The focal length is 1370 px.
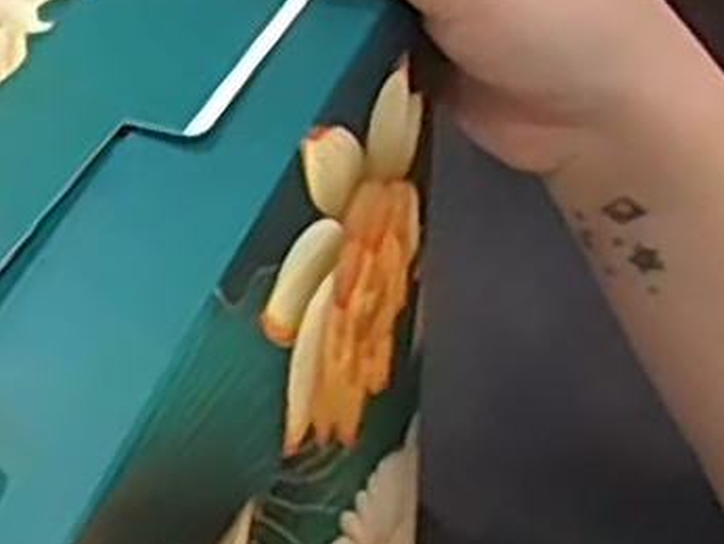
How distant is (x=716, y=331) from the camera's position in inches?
13.57

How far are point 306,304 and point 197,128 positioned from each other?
39mm

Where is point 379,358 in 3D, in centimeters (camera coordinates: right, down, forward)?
(0.4, 1.9, 30.6)

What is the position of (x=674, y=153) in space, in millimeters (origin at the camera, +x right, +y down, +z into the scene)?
(73, -27, 316)

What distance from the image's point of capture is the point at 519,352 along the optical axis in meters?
0.578

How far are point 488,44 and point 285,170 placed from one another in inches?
2.44

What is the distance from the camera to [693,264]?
1.098ft

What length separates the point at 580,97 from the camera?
29.9 cm

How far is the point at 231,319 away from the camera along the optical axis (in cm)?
23.1

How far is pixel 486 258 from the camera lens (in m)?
0.558

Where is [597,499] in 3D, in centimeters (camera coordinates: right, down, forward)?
(8.0, 7.7, 47.2)

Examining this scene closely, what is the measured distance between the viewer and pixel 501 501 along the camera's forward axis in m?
0.463

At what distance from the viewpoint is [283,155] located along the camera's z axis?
0.249 meters

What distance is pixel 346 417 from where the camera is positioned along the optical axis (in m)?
0.289
